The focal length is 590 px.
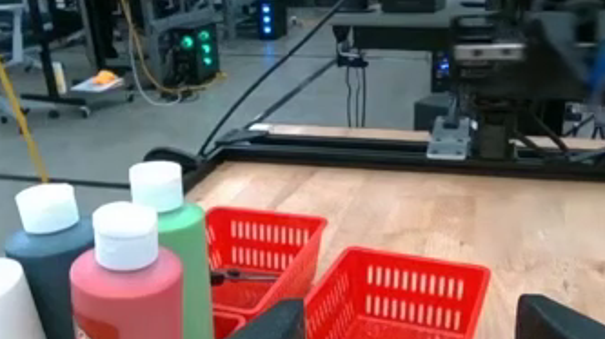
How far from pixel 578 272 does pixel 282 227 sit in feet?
0.869

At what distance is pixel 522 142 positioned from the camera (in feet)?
2.412

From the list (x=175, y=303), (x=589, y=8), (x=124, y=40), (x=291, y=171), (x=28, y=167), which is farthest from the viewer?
(x=124, y=40)

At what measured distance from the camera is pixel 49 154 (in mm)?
3514

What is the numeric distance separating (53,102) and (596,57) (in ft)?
13.542

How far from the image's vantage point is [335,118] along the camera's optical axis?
11.936 feet

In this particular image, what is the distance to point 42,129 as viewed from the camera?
396.8cm

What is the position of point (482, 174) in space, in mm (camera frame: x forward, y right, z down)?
(721, 225, 7)

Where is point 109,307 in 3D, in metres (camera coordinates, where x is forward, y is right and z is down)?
(0.251, -0.081, 0.058)

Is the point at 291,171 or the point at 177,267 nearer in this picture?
the point at 177,267

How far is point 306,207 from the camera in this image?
0.669 metres

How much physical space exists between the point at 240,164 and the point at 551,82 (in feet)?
1.600

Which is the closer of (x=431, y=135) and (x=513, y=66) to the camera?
(x=513, y=66)

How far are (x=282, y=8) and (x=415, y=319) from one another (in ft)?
18.239

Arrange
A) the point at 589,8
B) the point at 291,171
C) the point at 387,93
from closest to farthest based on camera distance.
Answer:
the point at 589,8
the point at 291,171
the point at 387,93

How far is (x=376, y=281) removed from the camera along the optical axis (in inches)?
17.37

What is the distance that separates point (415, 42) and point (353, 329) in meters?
0.764

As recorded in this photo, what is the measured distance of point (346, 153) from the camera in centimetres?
78.3

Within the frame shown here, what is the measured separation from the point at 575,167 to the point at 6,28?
3963 mm

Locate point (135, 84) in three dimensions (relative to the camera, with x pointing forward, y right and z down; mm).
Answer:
(4465, -1206, -613)

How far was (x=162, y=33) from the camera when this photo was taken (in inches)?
182.12

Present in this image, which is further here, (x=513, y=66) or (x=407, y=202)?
(x=407, y=202)

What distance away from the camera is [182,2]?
493.0 cm
